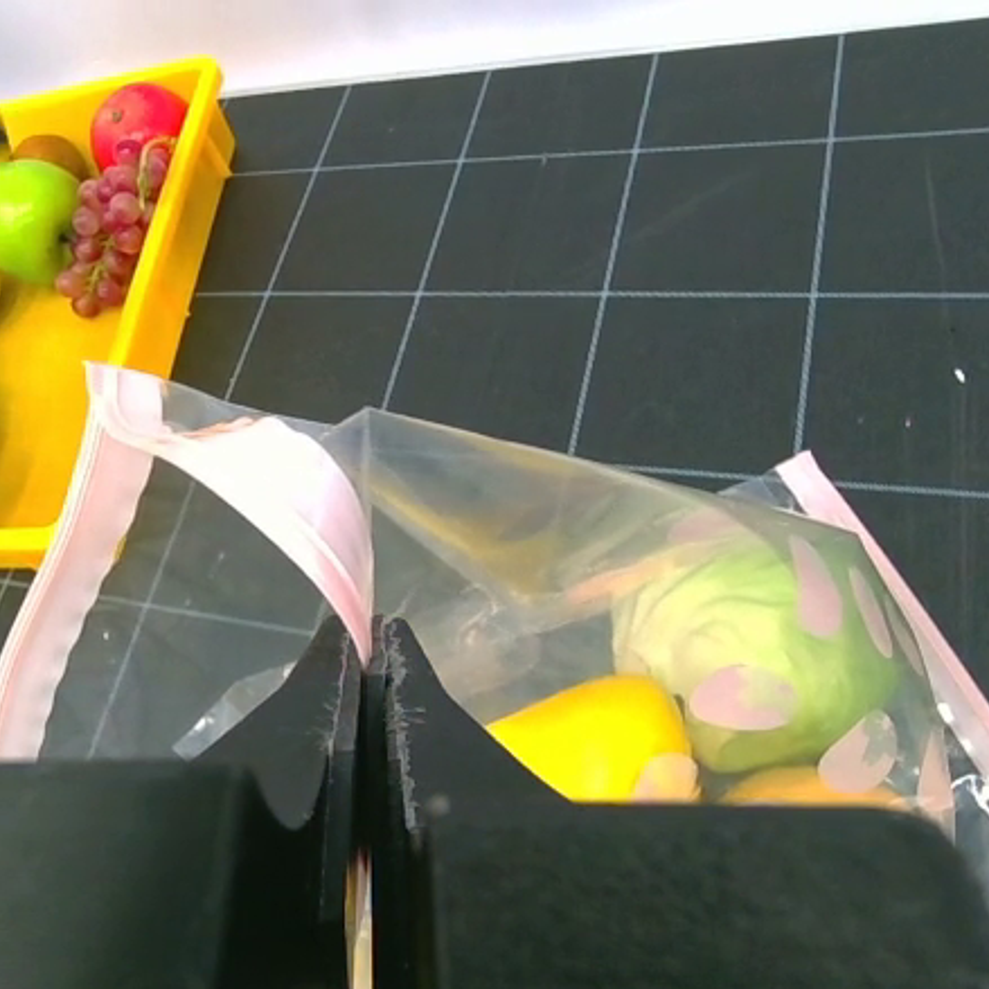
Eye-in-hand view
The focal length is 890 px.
**Question:** Please determine how far apart the red apple at (140, 113) and the green fruit at (25, 201) are. Tell me briefly.
**Answer:** That's roughly 95 mm.

**Question:** Would the red apple at (140, 113) go between two walls 30 mm apart? Yes or no?
**Answer:** No

